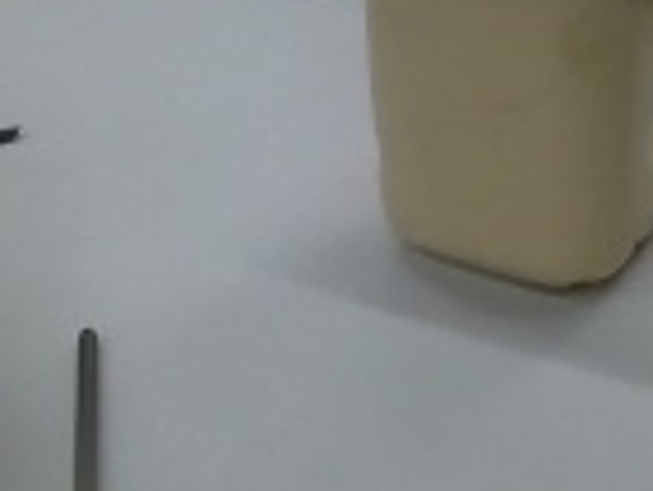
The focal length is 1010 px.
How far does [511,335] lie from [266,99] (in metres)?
0.197

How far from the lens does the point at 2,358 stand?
301 mm

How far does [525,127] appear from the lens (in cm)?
26.9

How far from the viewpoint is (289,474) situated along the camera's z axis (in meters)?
0.249

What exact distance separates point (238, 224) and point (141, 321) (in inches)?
2.29

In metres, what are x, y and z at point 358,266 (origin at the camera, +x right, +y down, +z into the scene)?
(0.011, 0.006, 0.325)

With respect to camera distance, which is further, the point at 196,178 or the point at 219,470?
the point at 196,178

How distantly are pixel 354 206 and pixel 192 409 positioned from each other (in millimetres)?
112

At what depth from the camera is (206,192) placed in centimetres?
37.7

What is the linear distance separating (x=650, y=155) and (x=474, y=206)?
0.175 feet

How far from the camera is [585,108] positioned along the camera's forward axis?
26.2 centimetres

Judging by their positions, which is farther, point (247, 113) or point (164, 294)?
point (247, 113)

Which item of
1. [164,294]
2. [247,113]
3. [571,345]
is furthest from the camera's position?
[247,113]

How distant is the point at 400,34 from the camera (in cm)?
28.2

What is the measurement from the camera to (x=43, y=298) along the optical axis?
325 millimetres

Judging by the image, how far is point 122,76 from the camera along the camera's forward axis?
0.483 m

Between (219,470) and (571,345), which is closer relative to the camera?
(219,470)

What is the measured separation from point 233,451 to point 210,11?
345 millimetres

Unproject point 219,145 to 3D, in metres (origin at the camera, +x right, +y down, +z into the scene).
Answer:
(-0.043, -0.041, 0.409)

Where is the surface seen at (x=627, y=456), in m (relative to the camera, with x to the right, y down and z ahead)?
(0.073, 0.051, 0.243)

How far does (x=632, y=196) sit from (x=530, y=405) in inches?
2.78

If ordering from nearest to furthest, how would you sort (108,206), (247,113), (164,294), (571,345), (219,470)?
1. (219,470)
2. (571,345)
3. (164,294)
4. (108,206)
5. (247,113)

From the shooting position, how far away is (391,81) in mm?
293
